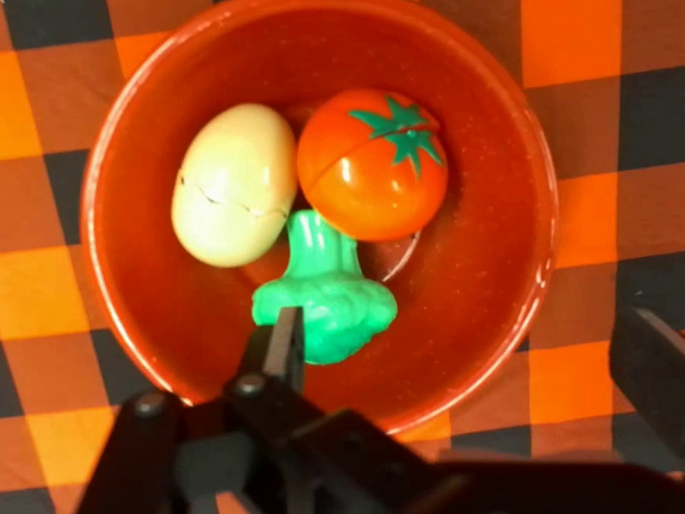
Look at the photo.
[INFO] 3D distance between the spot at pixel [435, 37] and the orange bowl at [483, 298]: 10.0 cm
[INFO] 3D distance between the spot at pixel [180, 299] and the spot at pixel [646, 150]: 20.9 cm
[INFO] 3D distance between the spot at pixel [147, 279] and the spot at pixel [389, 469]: 15.8 cm
